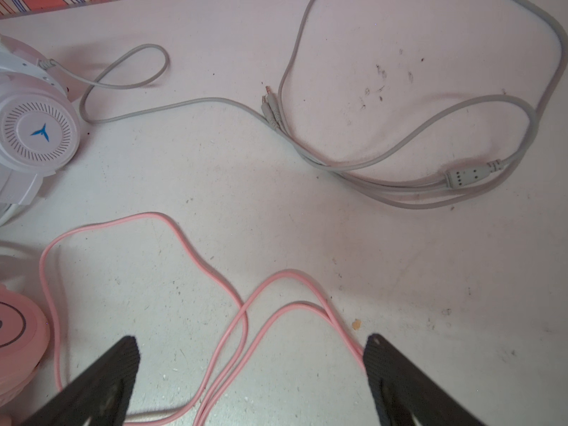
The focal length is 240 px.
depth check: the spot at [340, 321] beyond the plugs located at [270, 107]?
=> no
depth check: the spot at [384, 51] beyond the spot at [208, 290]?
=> yes
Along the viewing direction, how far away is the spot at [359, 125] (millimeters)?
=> Its depth is about 241 mm.
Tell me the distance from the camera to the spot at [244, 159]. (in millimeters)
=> 244 mm from the camera.
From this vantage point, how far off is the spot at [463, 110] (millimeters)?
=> 235 mm, roughly.
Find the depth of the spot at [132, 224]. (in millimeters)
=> The depth is 237 mm.
